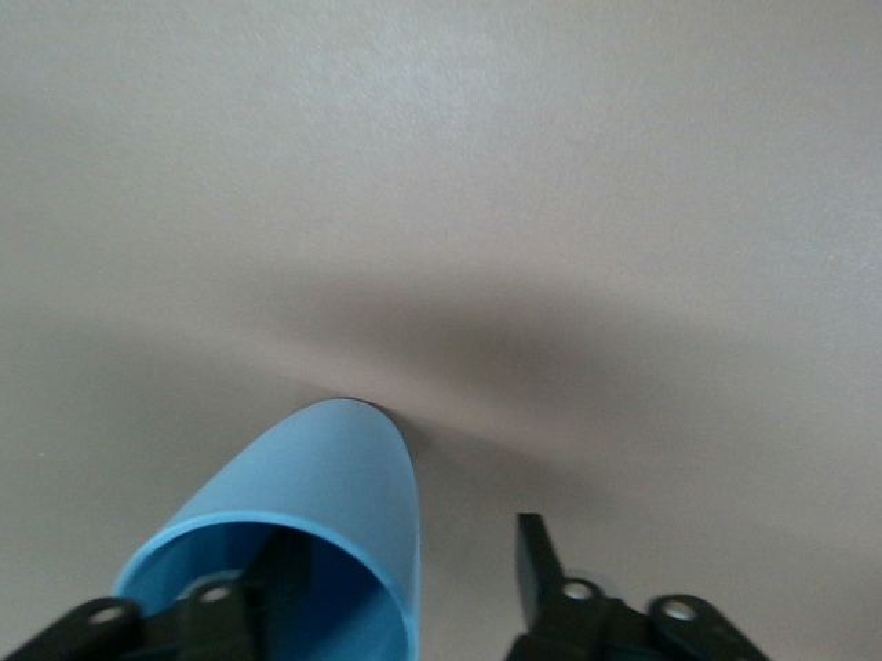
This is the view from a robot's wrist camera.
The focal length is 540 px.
Looking through the camera, the blue cup at (328, 474) is about 15.0 centimeters away.
The side-to-side move that centers the gripper on the blue cup at (328, 474) is 2.2 centimeters left.
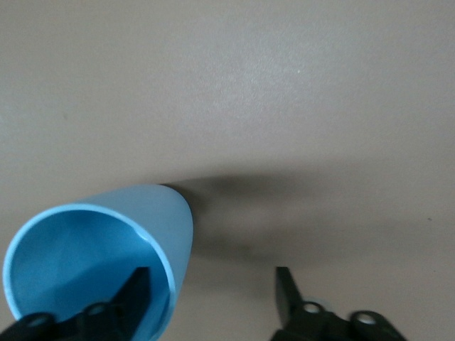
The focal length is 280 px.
Looking through the camera, the blue cup at (70, 258) is about 15.7 centimeters away.
The side-to-side move that centers the gripper on the blue cup at (70, 258) is 8.1 centimeters left.
